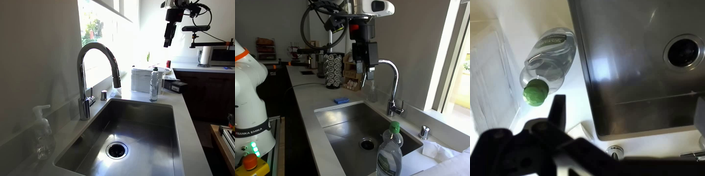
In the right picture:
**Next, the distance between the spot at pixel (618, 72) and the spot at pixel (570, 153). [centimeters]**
Around 64.5 cm.

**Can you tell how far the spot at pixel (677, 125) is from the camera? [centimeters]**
It's 66.6 cm away.

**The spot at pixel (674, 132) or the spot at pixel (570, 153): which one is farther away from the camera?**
the spot at pixel (674, 132)

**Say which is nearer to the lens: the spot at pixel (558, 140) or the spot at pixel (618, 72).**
That's the spot at pixel (558, 140).

